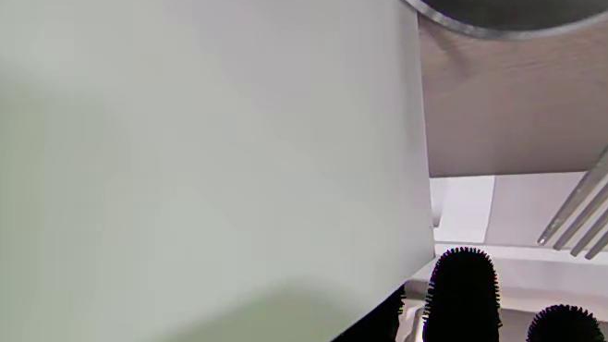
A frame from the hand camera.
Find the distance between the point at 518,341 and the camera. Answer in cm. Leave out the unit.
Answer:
34.3
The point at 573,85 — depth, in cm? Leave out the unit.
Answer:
23.2
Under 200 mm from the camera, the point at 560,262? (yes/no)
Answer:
no
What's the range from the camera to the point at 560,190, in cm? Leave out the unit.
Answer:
36.8
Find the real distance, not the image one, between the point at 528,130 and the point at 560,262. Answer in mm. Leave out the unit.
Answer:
110
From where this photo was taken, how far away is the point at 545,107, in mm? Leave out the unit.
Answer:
262
